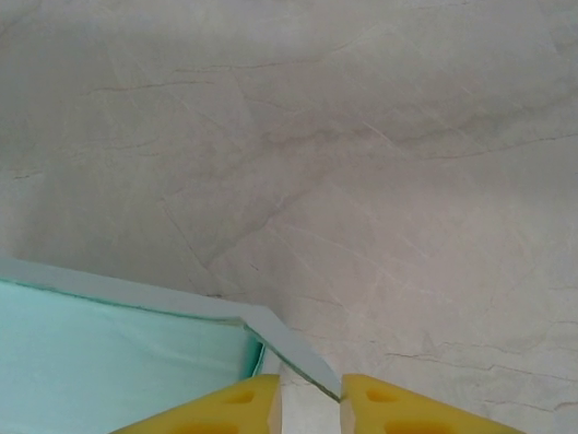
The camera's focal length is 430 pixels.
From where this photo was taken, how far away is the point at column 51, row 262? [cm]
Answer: Roughly 23.1 centimeters
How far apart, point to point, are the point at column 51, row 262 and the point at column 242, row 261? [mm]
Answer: Roughly 104 millimeters
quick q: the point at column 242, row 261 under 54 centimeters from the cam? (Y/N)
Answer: Y
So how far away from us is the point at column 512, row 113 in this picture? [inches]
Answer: Roughly 8.1 inches
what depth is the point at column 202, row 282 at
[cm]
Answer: Roughly 22.0 centimeters
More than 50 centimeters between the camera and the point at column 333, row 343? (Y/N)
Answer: N
